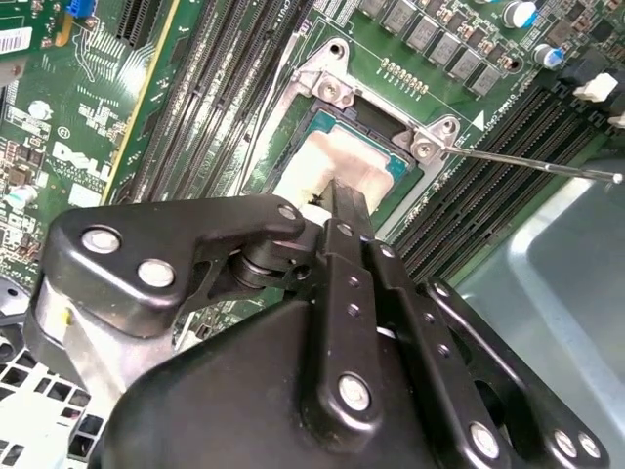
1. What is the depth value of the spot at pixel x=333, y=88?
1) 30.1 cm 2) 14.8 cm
2) 14.8 cm
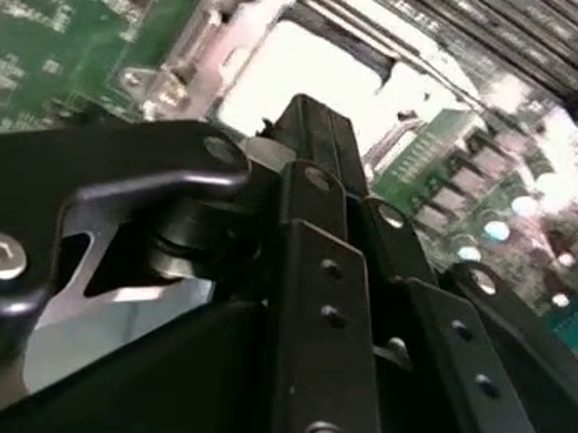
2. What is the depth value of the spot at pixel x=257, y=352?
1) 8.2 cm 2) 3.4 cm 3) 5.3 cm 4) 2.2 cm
1) 8.2 cm
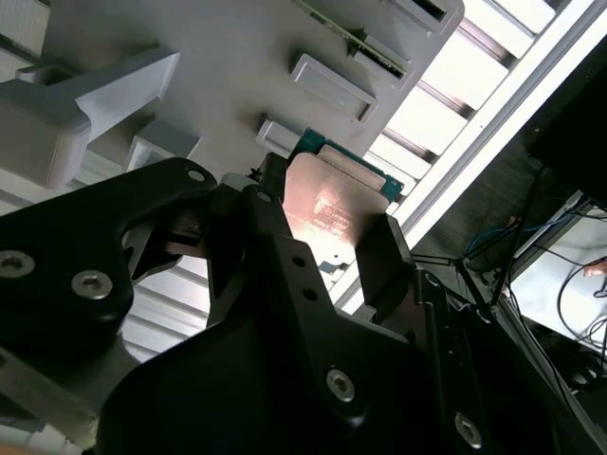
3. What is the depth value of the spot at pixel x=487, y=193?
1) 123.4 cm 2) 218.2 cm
1) 123.4 cm
